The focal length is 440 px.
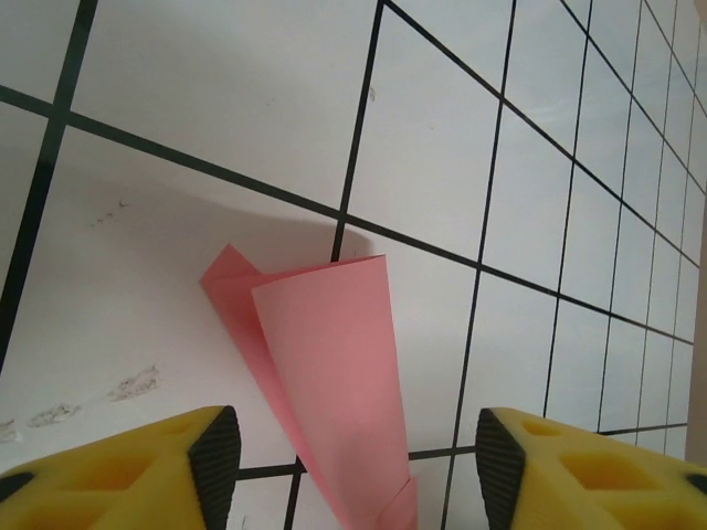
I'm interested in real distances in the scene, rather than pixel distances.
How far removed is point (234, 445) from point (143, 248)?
2.66 inches

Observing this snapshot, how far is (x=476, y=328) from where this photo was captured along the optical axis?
0.790 feet

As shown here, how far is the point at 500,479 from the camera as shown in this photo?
0.265 ft

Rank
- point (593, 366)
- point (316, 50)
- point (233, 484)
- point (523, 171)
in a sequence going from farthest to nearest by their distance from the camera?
point (593, 366) → point (523, 171) → point (316, 50) → point (233, 484)

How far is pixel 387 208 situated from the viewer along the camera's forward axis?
0.637 ft

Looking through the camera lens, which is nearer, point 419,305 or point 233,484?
point 233,484

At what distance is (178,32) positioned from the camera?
13.4cm

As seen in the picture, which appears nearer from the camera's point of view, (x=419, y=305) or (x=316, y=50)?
(x=316, y=50)

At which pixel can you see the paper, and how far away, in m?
(331,375), 0.168 m

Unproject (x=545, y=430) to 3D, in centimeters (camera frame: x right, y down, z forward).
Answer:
(3.5, 2.9, 7.8)

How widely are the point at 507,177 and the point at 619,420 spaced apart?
0.900 ft

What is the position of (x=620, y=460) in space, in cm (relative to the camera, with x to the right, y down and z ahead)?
(4.3, 3.1, 6.9)

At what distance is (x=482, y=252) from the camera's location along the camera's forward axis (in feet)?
0.798

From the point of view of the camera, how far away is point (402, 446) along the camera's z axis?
203 mm

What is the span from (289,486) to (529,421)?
11.4cm

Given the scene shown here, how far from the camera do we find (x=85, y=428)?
0.121 meters

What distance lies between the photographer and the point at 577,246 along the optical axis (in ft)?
1.060
